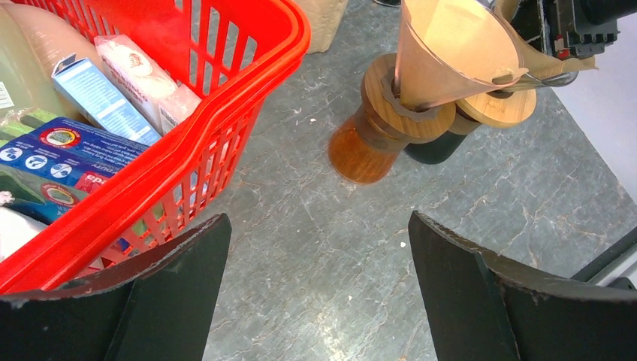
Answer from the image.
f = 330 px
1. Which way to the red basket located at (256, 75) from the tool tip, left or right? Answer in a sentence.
To center on the red basket located at (256, 75), the arm must translate left.
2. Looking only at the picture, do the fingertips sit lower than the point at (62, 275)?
No.
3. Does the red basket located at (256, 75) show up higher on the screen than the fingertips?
Yes.
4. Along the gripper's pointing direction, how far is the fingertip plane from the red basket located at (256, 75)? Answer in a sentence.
Only counting the approach direction, the red basket located at (256, 75) is forward of the fingertip plane by 5.7 cm.
